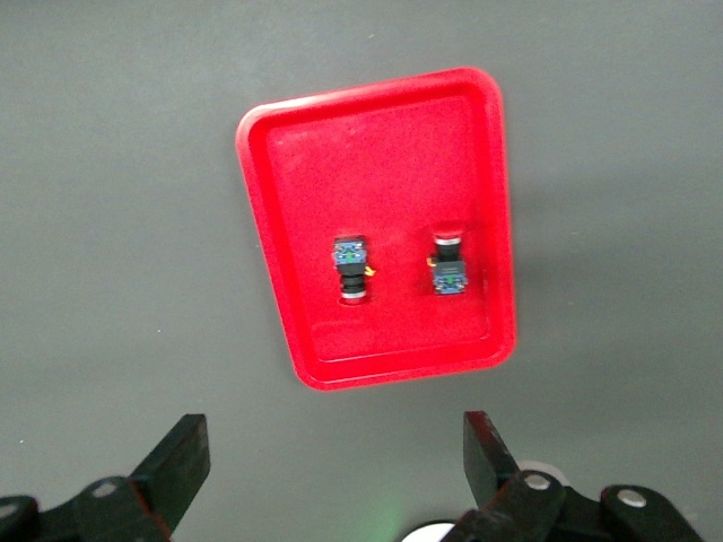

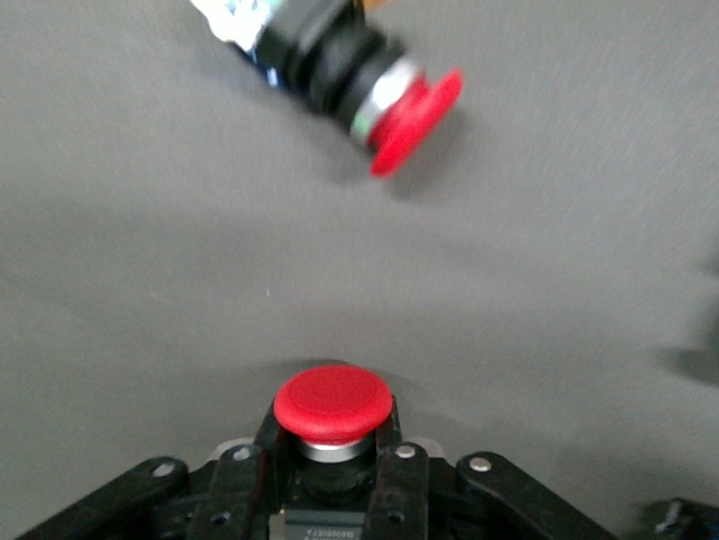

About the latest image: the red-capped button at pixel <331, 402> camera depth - 13 cm
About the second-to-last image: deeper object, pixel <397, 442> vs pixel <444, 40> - Pixel <397, 442>
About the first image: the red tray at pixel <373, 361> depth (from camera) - 55 cm
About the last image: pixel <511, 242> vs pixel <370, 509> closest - Pixel <370, 509>
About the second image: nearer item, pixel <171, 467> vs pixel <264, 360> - Pixel <171, 467>
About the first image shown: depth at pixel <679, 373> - 56 cm
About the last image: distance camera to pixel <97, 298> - 17 cm
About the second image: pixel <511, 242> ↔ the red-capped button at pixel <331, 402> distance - 8 cm
